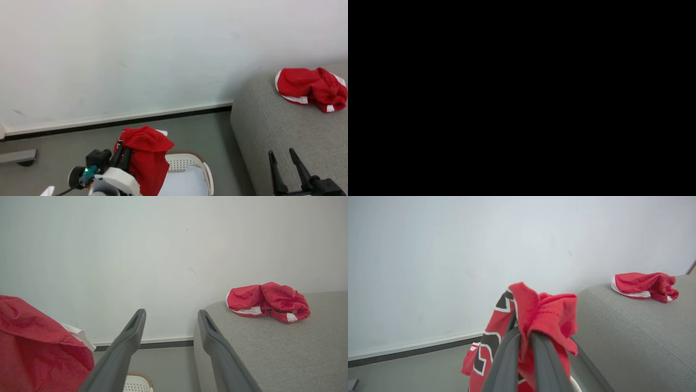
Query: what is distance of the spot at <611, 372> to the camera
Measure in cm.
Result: 44.8
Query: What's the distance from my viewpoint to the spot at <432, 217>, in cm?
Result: 36.9
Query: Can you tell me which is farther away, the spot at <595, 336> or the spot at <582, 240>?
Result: spot at <582, 240>
